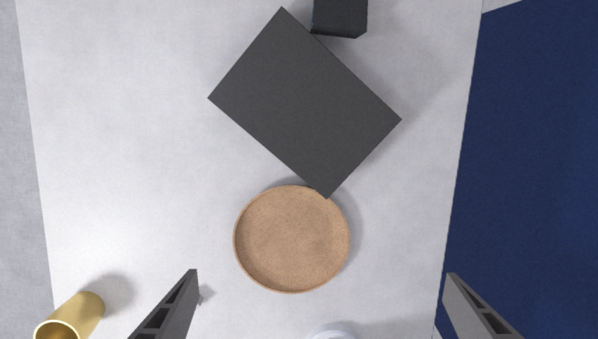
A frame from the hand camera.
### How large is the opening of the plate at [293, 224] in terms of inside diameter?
0.16 metres

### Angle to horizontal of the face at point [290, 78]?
0°

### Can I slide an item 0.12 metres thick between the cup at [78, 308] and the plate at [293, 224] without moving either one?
yes

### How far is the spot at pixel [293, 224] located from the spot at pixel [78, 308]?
0.32 metres

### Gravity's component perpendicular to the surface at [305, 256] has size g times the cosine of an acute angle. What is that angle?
0°

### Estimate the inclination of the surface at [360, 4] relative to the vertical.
57°

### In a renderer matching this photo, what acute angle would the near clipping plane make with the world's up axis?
76°

